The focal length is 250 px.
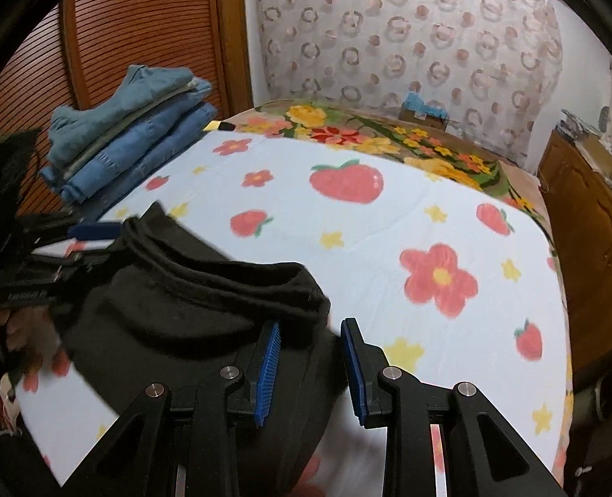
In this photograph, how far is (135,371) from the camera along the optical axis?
4.74 inches

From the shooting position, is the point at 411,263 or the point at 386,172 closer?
the point at 411,263

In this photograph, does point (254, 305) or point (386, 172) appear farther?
point (386, 172)

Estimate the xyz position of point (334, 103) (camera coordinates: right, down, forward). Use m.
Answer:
(0.212, -1.129, 1.793)

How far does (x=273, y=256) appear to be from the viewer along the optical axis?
0.20 meters

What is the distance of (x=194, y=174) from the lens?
0.30 m

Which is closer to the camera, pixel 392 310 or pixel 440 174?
pixel 392 310

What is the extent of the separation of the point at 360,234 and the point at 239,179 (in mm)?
154

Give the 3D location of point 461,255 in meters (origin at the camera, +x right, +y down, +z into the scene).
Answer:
(0.136, 0.005, 0.201)

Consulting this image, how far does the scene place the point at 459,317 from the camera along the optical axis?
6.40 inches

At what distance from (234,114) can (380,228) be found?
1311 millimetres

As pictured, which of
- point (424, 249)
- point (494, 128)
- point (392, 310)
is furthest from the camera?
point (494, 128)

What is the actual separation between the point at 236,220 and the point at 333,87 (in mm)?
1906

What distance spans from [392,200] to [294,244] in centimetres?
11.2

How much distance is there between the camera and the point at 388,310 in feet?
0.56

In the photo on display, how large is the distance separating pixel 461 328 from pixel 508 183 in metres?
1.08

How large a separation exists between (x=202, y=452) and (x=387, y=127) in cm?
126.1

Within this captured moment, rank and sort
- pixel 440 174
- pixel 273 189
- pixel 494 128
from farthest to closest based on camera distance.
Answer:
1. pixel 494 128
2. pixel 440 174
3. pixel 273 189

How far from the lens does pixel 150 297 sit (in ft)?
0.49

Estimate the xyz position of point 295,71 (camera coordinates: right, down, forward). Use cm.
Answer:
(-8.9, -139.8, 171.0)

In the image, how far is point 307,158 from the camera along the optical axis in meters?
0.31

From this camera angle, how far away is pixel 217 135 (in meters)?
0.38

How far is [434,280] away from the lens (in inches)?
7.30
